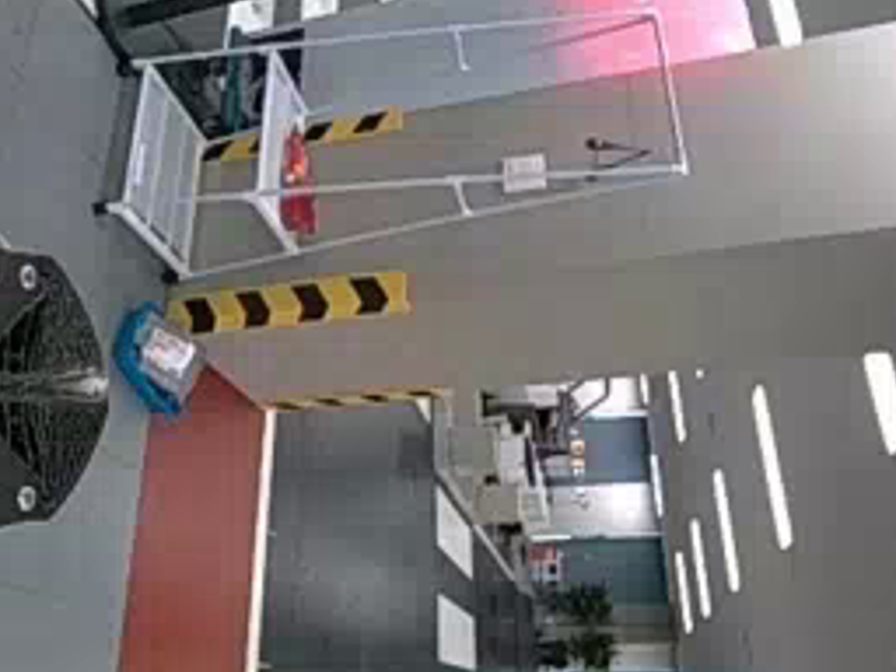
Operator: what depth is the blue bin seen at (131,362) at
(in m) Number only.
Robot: 2.171
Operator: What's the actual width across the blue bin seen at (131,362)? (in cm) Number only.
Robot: 28.5
